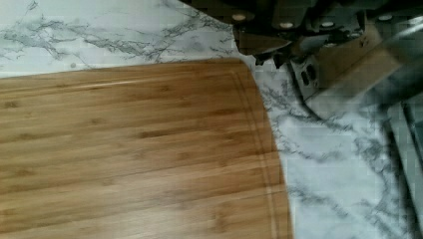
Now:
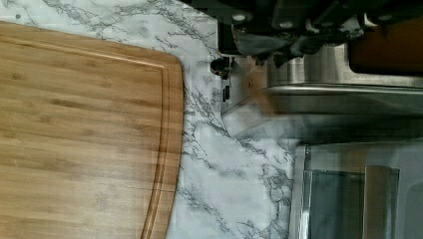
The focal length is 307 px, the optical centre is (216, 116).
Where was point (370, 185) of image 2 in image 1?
out of view
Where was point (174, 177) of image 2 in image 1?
[280, 176]
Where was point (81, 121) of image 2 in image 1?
[174, 147]
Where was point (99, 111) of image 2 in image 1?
[187, 131]
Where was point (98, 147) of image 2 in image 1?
[199, 168]
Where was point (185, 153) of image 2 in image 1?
[278, 151]
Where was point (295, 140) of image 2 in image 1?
[375, 106]
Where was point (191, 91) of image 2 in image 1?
[261, 88]
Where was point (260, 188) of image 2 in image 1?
[361, 164]
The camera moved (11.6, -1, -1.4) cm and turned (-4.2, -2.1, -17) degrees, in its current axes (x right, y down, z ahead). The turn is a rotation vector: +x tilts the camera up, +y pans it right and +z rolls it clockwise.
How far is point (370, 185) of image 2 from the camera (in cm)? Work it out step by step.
Match in image 1: out of view, so can't triangulate
Depth: about 19.6 cm
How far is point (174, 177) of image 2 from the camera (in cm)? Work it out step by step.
Match in image 1: (280, 176)
Lens distortion: small
Without the rotation = (280, 176) rotated by (4.2, 2.1, 17) degrees = (274, 171)
Disparity in x = 274 - 174 = 100 px
Pixels from centre = 274 - 216 = 58 px
Depth = (focal length * move right - pixels from centre * move ahead) / disparity = (307 * 11.6 - 58 * (-1.4)) / 100 = (3561.2 - (-81.2)) / 100 = 3642.4 / 100 = 36.4 cm
